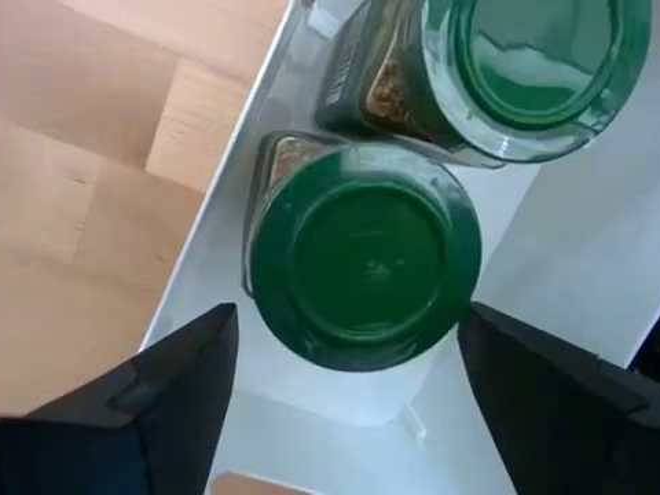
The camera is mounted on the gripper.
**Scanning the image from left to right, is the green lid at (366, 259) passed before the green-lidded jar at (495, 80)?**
yes

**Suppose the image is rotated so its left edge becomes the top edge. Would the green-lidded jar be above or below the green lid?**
below

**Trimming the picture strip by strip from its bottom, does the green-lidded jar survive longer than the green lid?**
yes

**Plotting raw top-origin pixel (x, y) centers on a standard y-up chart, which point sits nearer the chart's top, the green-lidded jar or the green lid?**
the green lid

